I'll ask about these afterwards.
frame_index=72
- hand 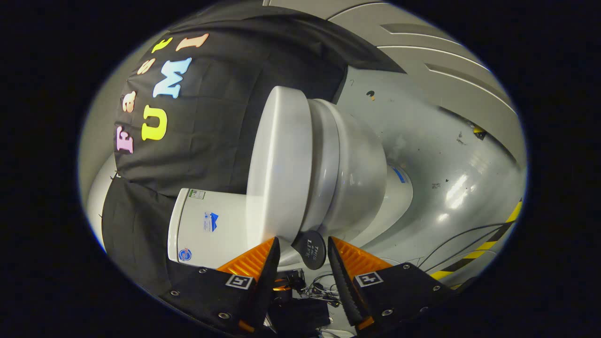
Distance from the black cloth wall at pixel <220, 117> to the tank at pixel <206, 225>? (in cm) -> 79.7 cm
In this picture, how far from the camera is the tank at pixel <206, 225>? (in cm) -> 41.0 cm
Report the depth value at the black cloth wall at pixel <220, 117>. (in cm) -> 84.2 cm
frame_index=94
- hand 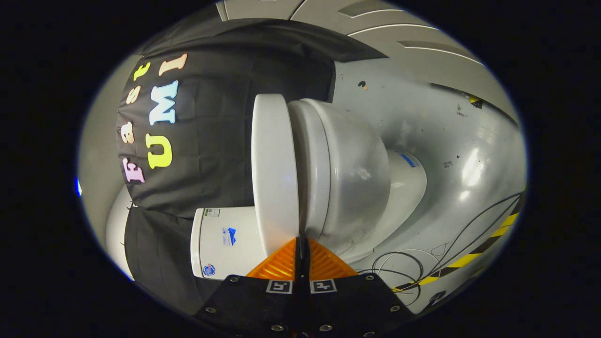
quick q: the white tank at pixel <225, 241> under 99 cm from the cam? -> yes
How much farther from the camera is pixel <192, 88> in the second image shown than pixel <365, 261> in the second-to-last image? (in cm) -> 57.5 cm
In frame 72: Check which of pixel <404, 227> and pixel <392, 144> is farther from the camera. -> pixel <392, 144>
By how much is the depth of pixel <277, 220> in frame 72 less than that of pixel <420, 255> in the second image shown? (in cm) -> 19.4 cm
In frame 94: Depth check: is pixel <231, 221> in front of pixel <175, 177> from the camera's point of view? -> yes
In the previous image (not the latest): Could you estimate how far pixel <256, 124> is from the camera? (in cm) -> 91.9 cm
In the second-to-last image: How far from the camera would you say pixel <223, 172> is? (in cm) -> 106.4 cm
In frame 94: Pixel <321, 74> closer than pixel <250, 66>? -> no
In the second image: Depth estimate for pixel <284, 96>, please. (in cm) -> 84.9 cm
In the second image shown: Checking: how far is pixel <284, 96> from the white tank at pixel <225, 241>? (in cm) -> 94.6 cm
